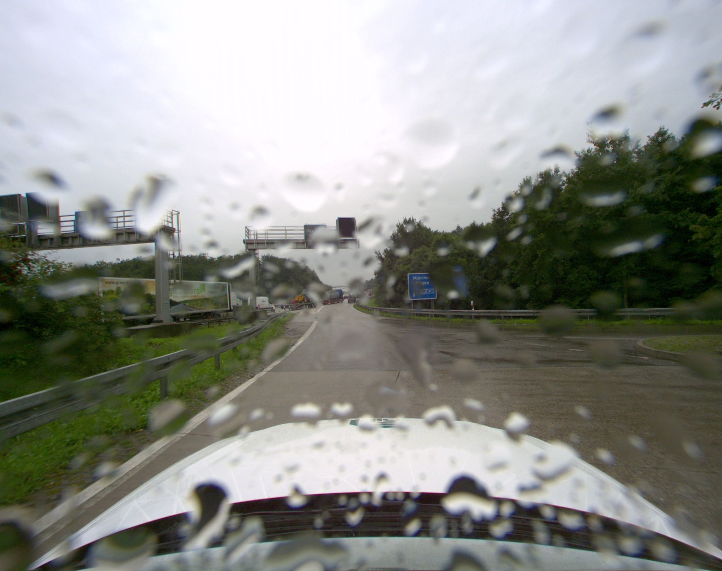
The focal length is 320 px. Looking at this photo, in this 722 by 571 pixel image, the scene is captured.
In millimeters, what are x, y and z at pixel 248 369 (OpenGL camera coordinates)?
(-2500, -1861, -7219)

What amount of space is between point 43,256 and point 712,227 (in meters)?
29.7

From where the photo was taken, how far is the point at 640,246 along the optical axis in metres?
23.9

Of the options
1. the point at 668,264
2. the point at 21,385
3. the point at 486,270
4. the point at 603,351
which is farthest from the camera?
the point at 486,270

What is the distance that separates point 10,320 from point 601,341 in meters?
14.7

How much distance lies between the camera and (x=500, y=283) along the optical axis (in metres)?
36.3

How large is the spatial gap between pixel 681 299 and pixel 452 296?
1679 centimetres

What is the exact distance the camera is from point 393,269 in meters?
42.8

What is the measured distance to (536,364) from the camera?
692 centimetres

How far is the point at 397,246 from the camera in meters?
45.3

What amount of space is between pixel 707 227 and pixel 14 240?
29.8 m

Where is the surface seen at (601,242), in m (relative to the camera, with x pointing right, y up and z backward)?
(20.05, 3.53, -26.22)

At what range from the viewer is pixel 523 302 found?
35966 millimetres

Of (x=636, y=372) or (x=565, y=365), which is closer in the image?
(x=636, y=372)

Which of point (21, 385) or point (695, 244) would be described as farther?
point (695, 244)

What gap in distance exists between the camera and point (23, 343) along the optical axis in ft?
19.9

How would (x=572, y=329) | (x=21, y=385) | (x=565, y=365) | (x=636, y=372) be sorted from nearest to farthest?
1. (x=21, y=385)
2. (x=636, y=372)
3. (x=565, y=365)
4. (x=572, y=329)

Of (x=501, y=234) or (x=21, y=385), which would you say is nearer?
(x=21, y=385)

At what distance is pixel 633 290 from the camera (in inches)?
1009

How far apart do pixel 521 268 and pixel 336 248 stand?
19.8 metres

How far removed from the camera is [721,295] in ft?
72.4

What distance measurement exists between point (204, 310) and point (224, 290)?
12.0ft

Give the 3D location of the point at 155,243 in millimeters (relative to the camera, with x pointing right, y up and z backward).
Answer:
(-11451, 2304, -18419)
